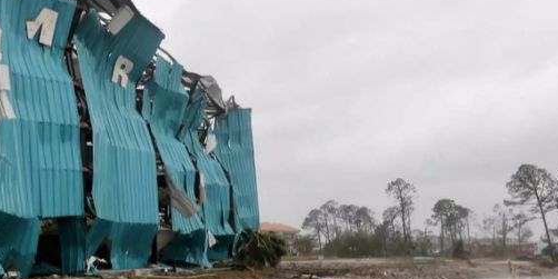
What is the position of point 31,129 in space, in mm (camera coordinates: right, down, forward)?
(-6330, -254, 14738)

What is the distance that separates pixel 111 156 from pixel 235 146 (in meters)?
15.8

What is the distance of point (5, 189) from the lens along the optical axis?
1319 cm

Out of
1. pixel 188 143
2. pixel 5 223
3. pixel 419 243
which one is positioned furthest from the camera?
pixel 419 243

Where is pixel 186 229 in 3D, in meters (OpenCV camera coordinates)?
(-3.69, 3.57, 23.02)

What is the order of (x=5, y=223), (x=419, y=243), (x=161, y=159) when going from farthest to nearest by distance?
1. (x=419, y=243)
2. (x=161, y=159)
3. (x=5, y=223)

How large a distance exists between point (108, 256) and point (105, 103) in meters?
4.89

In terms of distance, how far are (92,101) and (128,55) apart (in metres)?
2.96

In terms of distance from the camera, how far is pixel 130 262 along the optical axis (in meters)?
18.9

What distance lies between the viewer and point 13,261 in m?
13.6

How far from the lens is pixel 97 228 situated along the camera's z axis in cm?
1675

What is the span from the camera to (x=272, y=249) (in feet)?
93.6

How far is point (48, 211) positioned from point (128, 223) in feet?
11.9

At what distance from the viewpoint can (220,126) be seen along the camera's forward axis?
108 ft

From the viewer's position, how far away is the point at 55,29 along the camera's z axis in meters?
16.5

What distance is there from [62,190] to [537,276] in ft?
79.5

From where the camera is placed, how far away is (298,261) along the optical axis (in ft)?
145

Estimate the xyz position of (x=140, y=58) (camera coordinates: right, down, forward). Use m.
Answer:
(-4.95, -2.88, 20.87)

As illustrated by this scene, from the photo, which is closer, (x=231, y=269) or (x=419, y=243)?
(x=231, y=269)

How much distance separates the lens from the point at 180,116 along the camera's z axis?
2505 cm

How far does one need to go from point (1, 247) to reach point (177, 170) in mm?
10316
